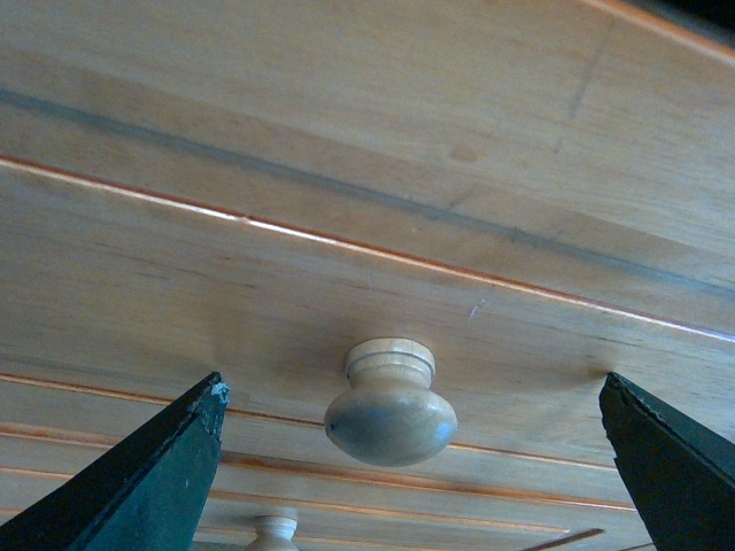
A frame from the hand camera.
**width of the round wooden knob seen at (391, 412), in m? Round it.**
0.02 m.

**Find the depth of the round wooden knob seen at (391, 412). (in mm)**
80 mm.

